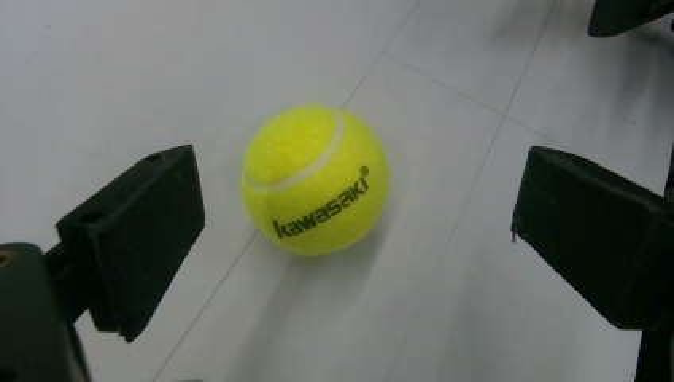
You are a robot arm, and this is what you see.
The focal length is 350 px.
I'd like to know the width of the ball. In millimetres, please. Answer in JSON.
Answer:
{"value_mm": 61}
